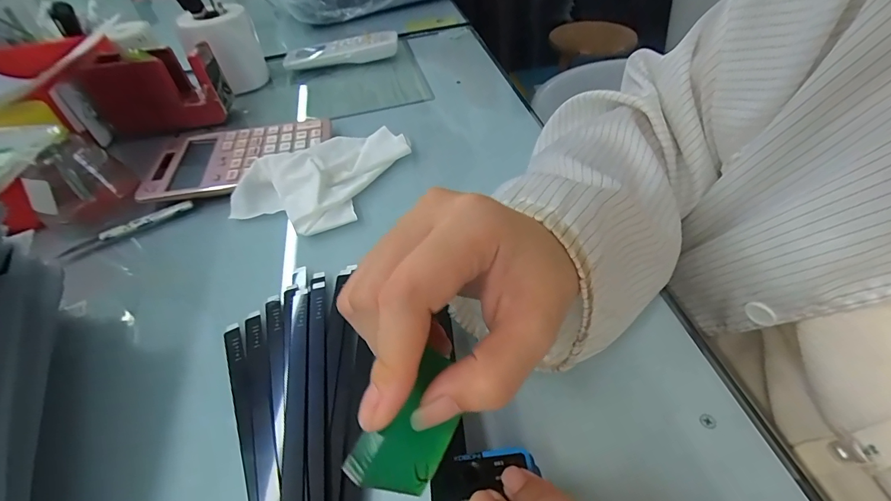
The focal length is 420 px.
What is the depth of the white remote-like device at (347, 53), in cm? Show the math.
Edge pixels: (283, 65), (397, 42)
True size ≈ 16.5 cm
Size in the image = √((397 − 283)² + (65 − 42)²) = 116 px
Distance from the camera = focal length × true size / size in the image = 420 × 16.5 / 116 = 59.7 cm
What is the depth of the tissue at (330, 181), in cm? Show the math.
Edge pixels: (230, 202), (411, 152)
True size ≈ 16.6 cm
Size in the image = √((411 − 230)² + (202 − 152)²) = 188 px
Distance from the camera = focal length × true size / size in the image = 420 × 16.6 / 188 = 37.1 cm
